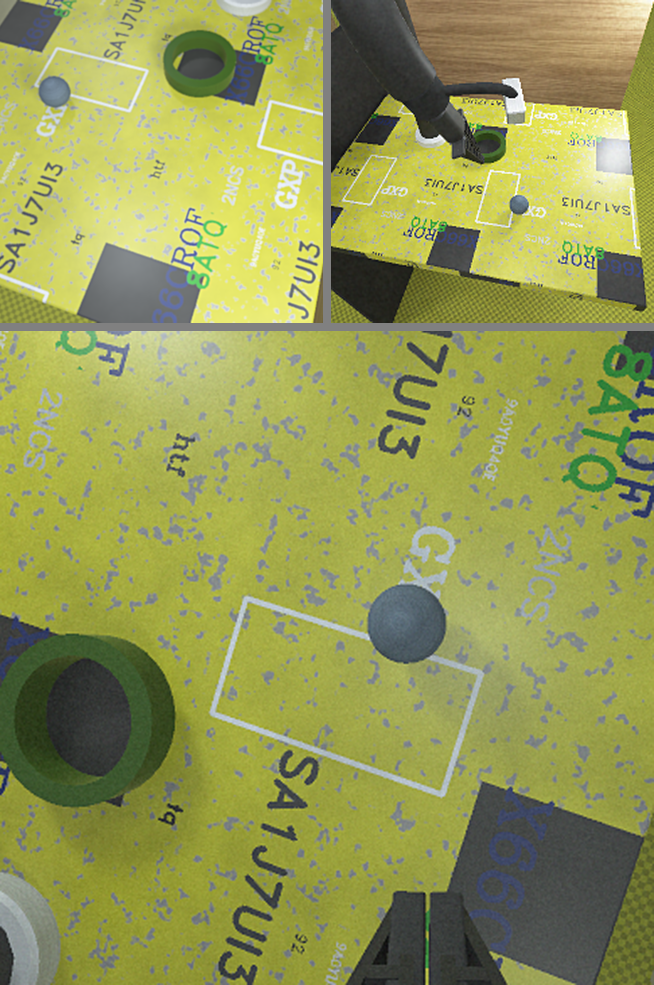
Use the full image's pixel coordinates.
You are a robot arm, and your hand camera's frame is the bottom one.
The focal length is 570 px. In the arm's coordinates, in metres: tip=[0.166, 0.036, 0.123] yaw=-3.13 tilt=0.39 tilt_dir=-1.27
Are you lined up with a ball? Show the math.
Ball: pixel (405, 623)
Going straight down, the gripper lands at: (472, 741)
Offset right in the image ≈ -0.032 m
Offset up in the image ≈ 0.064 m
Image right, in the arm's axes = (cos(yaw), sin(yaw)) = (cos(-3.13), sin(-3.13)) = (-1.000, -0.012)
Image up, in the arm's axes = (-sin(yaw), cos(yaw)) = (0.012, -1.000)
Move = offset right · image right + offset up · image up = -0.032 · (-1.000, -0.012) + 0.064 · (0.012, -1.000) = (0.033, -0.064) m
New position = tip + move = (0.166, 0.036) + (0.033, -0.064) = (0.199, -0.028) m
Length of the move = √(0.033² + (-0.064)²) = 0.072 m
Lined up (within 0.02 m)? 0.072 ≥ 0.02, so no
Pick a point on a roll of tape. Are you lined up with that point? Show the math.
Roll of tape: pixel (33, 731)
Going straight down, the gripper lands at: (472, 741)
Offset right in the image ≈ -0.269 m
Offset up in the image ≈ -0.001 m
Image right, in the arm's axes = (cos(yaw), sin(yaw)) = (cos(-3.13), sin(-3.13)) = (-1.000, -0.012)
Image up, in the arm's axes = (-sin(yaw), cos(yaw)) = (0.012, -1.000)
Move = offset right · image right + offset up · image up = -0.269 · (-1.000, -0.012) + (-0.001) · (0.012, -1.000) = (0.269, 0.004) m
New position = tip + move = (0.166, 0.036) + (0.269, 0.004) = (0.435, 0.040) m
Length of the move = √(0.269² + 0.004²) = 0.269 m
Lined up (within 0.02 m)? 0.269 ≥ 0.02, so no
